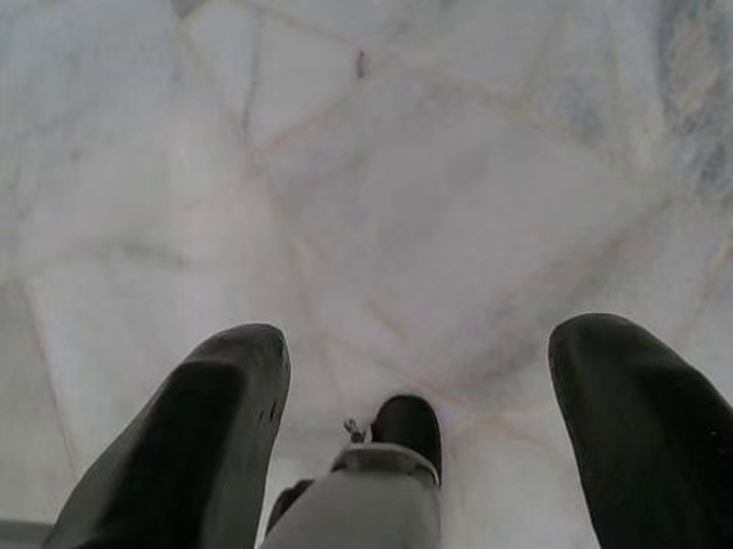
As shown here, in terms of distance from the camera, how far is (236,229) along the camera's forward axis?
0.68 meters

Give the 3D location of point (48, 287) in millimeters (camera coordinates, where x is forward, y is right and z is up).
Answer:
(710, -376, -15)

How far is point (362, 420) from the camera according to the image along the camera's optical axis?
638 mm

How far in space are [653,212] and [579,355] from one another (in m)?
0.60

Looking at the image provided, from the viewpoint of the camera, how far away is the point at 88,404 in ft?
2.25

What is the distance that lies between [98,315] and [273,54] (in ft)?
1.19

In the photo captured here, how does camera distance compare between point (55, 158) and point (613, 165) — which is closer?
point (613, 165)

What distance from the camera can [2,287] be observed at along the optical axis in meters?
0.72

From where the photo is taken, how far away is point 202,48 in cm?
71.1

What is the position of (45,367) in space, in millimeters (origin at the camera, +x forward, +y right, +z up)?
(700, -376, -109)

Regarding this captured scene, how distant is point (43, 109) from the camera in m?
0.74

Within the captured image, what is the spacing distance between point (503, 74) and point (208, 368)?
643 millimetres

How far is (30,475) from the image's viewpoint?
0.69m

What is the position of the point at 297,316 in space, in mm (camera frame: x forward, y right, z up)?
(661, -76, -47)

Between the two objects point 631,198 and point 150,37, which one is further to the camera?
point 150,37

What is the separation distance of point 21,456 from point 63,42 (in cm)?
50.0

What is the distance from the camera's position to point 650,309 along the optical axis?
0.61 m

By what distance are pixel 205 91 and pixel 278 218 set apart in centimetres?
17.8

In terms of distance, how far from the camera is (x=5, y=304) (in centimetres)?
71.6

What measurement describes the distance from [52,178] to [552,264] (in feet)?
1.94
